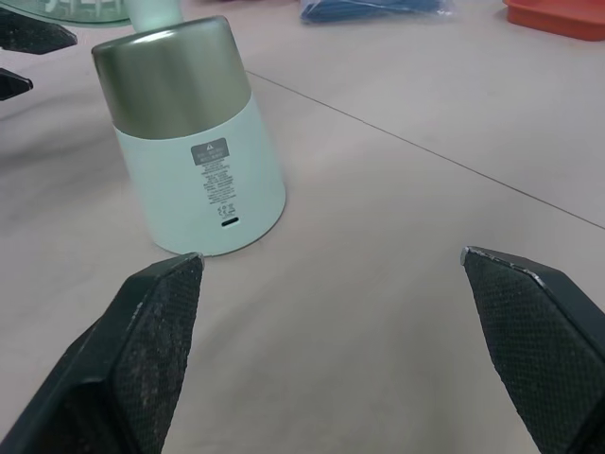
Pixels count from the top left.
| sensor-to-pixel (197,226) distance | 188 mm |
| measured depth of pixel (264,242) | 202 mm |
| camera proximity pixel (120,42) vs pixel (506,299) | pixel (506,299) |
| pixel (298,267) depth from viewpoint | 189 mm |
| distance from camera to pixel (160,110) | 158 mm |
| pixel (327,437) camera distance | 131 mm |
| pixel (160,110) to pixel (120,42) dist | 29 mm |
